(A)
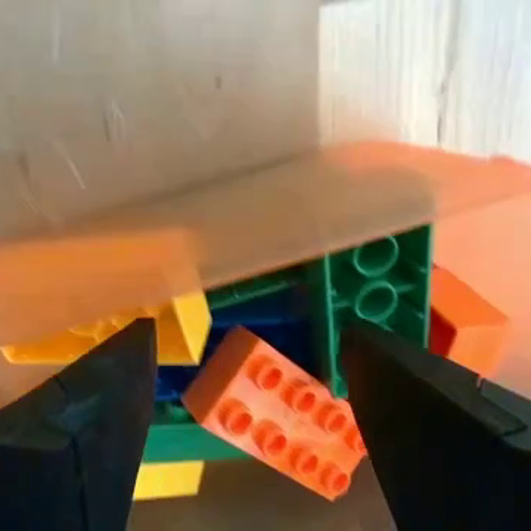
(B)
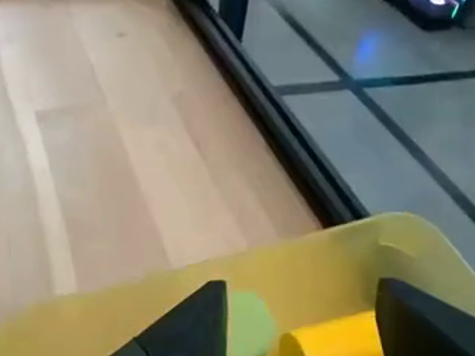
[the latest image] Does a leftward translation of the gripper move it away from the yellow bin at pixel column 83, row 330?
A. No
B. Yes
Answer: A
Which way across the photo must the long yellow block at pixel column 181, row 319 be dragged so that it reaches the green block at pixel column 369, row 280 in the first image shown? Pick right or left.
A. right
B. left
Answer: A
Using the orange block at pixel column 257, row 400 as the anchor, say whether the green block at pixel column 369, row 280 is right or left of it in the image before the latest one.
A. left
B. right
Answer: B
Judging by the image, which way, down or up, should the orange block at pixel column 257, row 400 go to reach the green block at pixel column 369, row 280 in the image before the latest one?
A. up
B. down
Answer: A
